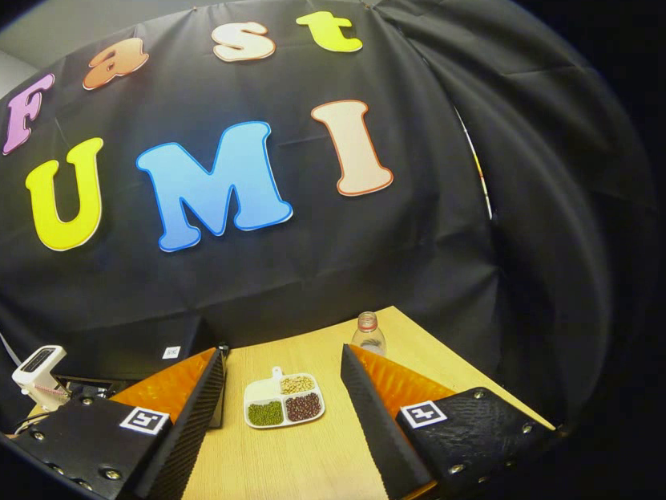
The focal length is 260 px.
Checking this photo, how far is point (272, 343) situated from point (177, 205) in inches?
19.07

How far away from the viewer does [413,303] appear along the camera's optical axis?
776 millimetres

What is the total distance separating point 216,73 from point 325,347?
0.863 metres

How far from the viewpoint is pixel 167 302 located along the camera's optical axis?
0.543 metres

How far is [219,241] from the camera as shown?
1.846ft

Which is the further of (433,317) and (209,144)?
(433,317)

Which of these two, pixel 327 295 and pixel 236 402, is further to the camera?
pixel 327 295

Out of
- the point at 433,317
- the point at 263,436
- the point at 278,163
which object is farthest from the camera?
the point at 433,317

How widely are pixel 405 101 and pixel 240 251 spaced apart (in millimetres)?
696

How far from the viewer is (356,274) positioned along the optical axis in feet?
2.303

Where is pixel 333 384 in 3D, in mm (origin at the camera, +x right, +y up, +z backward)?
(17, -319, -475)

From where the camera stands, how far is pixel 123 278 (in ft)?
1.603

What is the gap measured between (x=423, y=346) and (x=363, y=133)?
2.062 feet

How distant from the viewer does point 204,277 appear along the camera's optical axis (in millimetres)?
567

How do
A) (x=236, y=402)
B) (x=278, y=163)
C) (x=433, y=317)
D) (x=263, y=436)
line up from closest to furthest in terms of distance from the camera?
(x=263, y=436) < (x=236, y=402) < (x=278, y=163) < (x=433, y=317)

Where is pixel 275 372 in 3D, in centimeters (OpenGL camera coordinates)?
(-11.4, -31.3, -50.5)

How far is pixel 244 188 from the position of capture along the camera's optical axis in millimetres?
554

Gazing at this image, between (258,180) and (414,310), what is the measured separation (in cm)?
63.1

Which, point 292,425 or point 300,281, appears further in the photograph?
point 300,281

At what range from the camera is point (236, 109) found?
51.0 centimetres

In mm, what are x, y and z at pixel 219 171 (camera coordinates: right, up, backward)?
(-254, 209, -525)

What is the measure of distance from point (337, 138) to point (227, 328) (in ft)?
2.091

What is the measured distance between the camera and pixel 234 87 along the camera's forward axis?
49.4 centimetres
